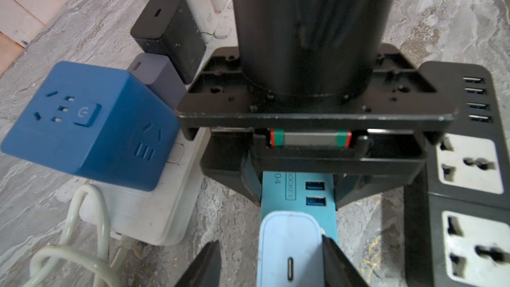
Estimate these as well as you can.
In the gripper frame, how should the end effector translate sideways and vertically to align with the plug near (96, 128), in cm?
It's 9.0 cm left and 4.2 cm up.
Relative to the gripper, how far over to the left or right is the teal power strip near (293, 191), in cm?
Looks like 1.5 cm right.
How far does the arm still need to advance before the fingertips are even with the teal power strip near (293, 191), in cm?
About 3.7 cm.
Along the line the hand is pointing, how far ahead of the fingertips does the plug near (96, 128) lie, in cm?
I'd say 3.3 cm.
